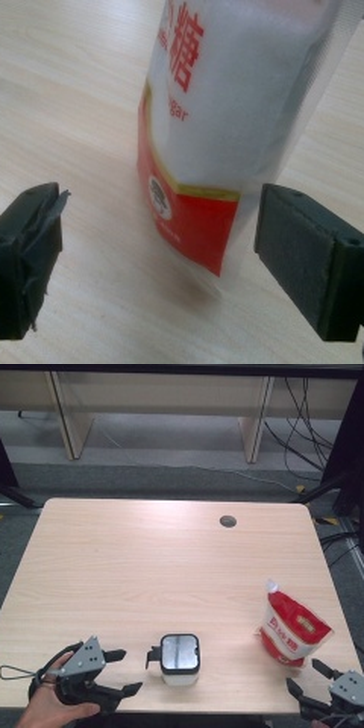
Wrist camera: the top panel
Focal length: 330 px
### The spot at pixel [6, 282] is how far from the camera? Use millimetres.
Roughly 63 millimetres.

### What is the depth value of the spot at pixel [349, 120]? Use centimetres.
It's 31 centimetres away.

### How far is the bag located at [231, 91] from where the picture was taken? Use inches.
About 4 inches from the camera.

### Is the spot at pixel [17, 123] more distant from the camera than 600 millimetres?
No.

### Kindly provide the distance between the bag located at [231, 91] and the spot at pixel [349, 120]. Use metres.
~0.25 metres

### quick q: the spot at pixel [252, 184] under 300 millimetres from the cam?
Yes.

